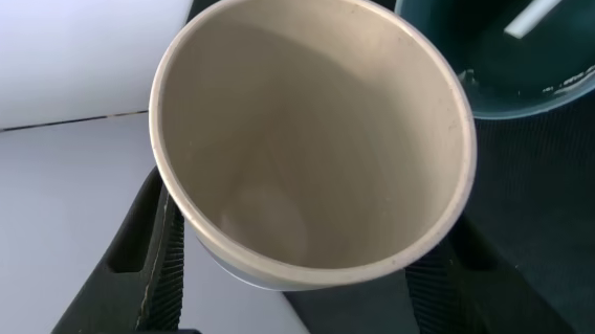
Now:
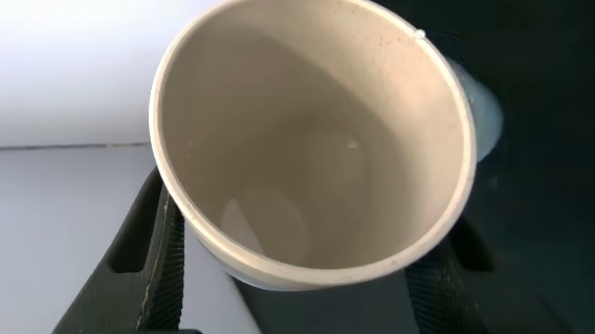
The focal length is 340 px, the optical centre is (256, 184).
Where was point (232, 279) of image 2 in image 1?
hidden
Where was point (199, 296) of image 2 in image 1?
[220, 276]
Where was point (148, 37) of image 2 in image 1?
out of view
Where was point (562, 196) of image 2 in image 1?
out of view
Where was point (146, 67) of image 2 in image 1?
[125, 14]
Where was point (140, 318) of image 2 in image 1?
on the gripper
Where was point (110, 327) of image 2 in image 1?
on the gripper
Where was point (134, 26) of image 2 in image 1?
out of view
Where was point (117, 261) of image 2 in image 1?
on the gripper
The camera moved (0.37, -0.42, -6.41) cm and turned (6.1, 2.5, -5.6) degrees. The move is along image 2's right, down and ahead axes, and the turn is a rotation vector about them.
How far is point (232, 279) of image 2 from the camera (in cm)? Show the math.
In image 1: hidden, so can't triangulate
Depth: about 46.2 cm
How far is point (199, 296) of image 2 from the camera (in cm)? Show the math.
In image 1: (220, 276)
Lens distortion: small
With the camera's turn undone = (220, 276) rotated by (-6.1, -2.5, 5.6) degrees = (192, 312)
Parallax in y = 312 - 296 = 16 px
Pixels from centre = 312 - 184 = 128 px
Depth = (focal length * move down - pixels from centre * move ahead) / parallax = (340 * (-0.42) - 128 * (-6.41)) / 16 = (-142.8 - (-820.48)) / 16 = 677.68 / 16 = 42.4 cm
